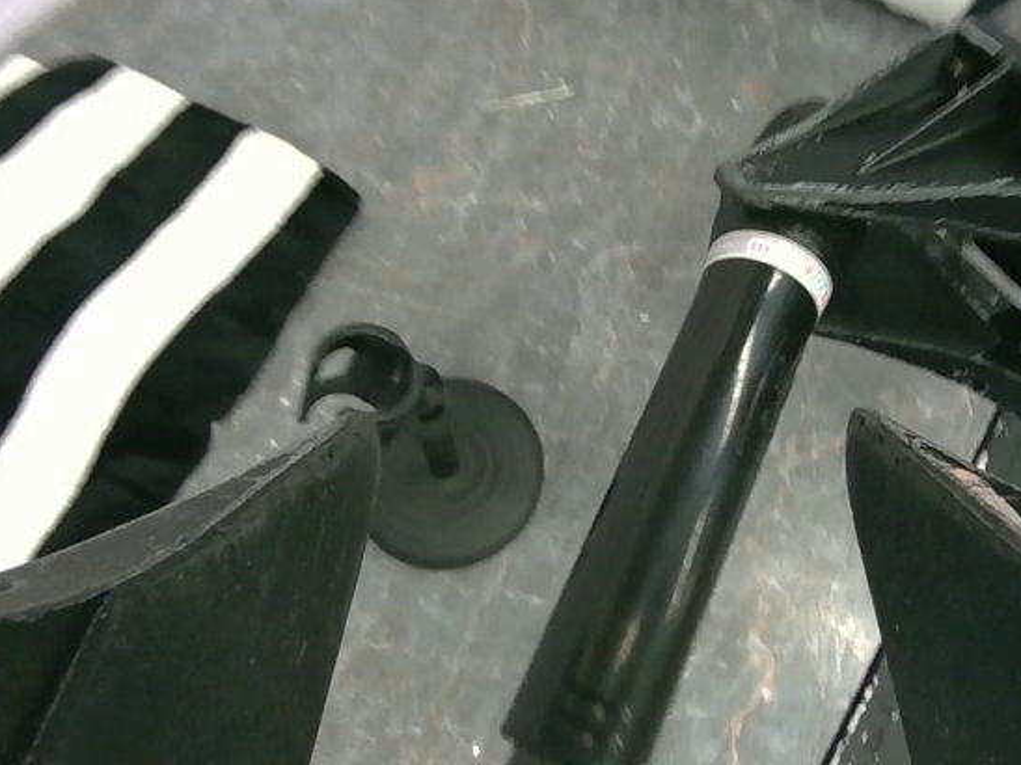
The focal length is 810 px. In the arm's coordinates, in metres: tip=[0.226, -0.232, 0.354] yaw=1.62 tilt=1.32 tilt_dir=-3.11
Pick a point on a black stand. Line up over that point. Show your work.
Black stand: at (438, 471)
Spot straight below the gripper: (572, 603)
Error right in the picture ≈ -0.076 m
Error up in the picture ≈ 0.065 m
Picture right, in the arm's axes = (cos(yaw), sin(yaw)) = (cos(1.62), sin(1.62)) = (-0.049, 0.999)
Picture up, in the arm's axes = (-sin(yaw), cos(yaw)) = (-0.999, -0.049)
Move = error right * picture right + error up * picture up = -0.076 * (-0.049, 0.999) + 0.065 * (-0.999, -0.049) = (-0.061, -0.079) m
Target = tip + move = (0.226, -0.232) + (-0.061, -0.079) = (0.165, -0.311) m
Length of the move = sqrt((-0.061)^2 + (-0.079)^2) = 0.100 m
Already lined up (within 0.02 m)? 0.100 >= 0.02, so no
